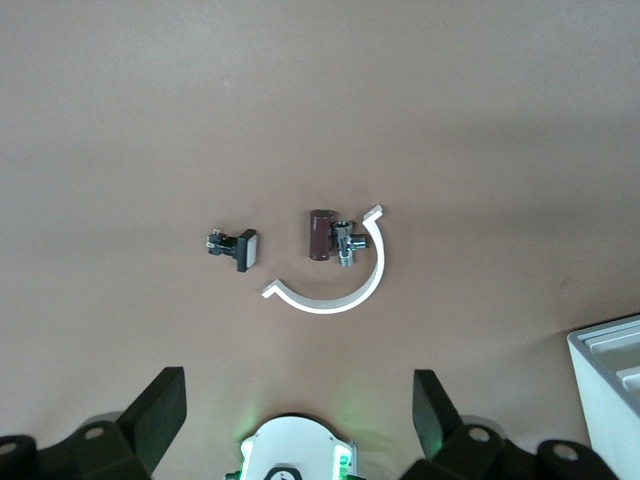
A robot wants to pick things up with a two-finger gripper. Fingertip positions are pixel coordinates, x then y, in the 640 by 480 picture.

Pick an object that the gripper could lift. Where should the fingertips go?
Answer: [[326, 262], [343, 211]]

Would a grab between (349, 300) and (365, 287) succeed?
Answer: No

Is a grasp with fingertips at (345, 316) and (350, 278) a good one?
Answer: Yes

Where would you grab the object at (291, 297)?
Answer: [[348, 275], [368, 309]]

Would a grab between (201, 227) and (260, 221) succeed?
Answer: No

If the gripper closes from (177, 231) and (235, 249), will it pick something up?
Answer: No

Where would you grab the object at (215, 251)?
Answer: [[204, 244], [262, 243]]

